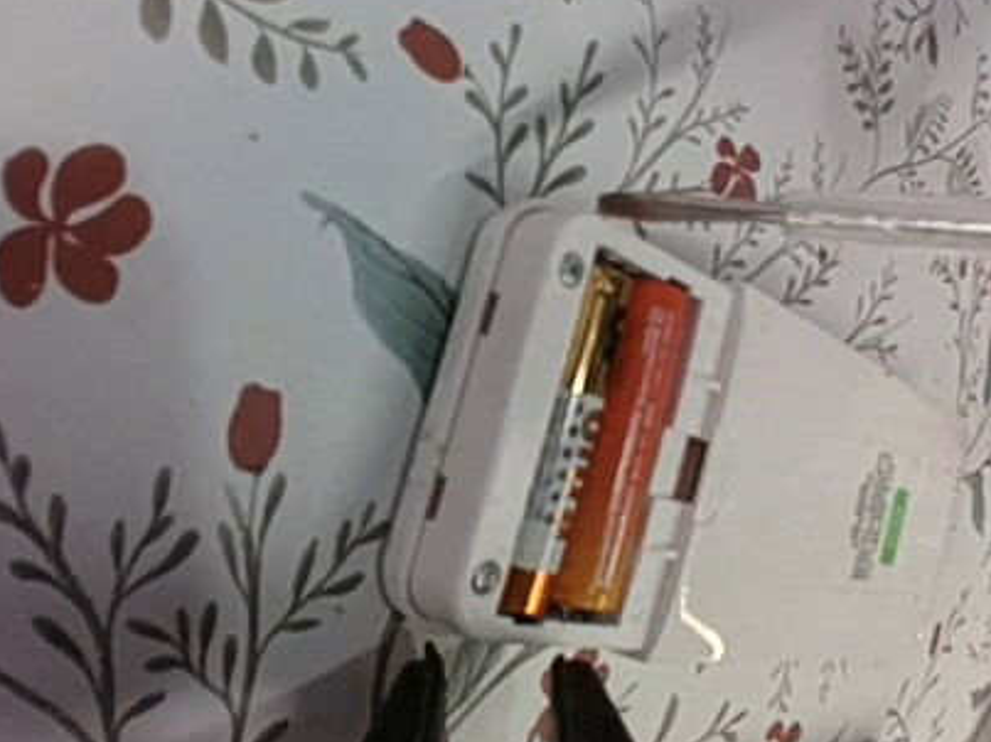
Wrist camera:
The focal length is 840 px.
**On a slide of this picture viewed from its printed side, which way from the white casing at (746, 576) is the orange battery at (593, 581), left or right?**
left

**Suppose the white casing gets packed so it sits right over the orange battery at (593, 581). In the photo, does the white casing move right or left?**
left

